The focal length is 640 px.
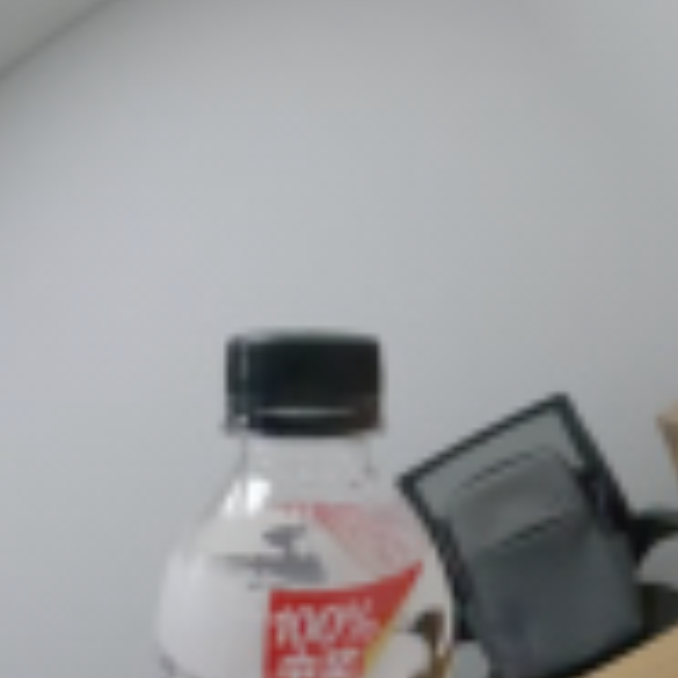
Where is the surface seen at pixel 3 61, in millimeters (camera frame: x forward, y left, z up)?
(1747, 1049, 1005)

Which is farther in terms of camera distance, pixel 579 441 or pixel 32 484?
pixel 32 484

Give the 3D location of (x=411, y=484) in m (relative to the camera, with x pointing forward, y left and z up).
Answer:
(1.330, -0.157, -0.305)

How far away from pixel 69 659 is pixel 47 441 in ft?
2.283

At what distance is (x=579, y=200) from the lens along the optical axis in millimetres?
1670

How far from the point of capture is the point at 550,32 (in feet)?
5.601

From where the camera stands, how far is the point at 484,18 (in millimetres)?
1731

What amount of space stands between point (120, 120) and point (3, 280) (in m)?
0.594

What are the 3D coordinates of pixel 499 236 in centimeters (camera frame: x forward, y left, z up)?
(167.8, -42.6, 29.2)

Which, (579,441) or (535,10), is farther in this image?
(535,10)

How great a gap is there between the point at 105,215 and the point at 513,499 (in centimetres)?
134.7

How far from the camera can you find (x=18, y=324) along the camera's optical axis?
1.748 metres

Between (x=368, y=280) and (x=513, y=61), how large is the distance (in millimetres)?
819

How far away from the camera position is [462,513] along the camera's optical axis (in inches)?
45.58

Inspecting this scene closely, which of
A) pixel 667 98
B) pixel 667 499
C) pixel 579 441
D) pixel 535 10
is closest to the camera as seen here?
pixel 579 441

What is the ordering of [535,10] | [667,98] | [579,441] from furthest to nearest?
1. [535,10]
2. [667,98]
3. [579,441]

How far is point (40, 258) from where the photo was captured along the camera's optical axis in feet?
5.761

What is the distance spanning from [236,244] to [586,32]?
1155 millimetres

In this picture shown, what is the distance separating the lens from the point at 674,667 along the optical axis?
1.565ft

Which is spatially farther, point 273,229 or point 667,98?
point 273,229

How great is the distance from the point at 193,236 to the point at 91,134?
0.491m

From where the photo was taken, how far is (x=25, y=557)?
1704 mm

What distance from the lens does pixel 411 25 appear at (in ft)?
5.711
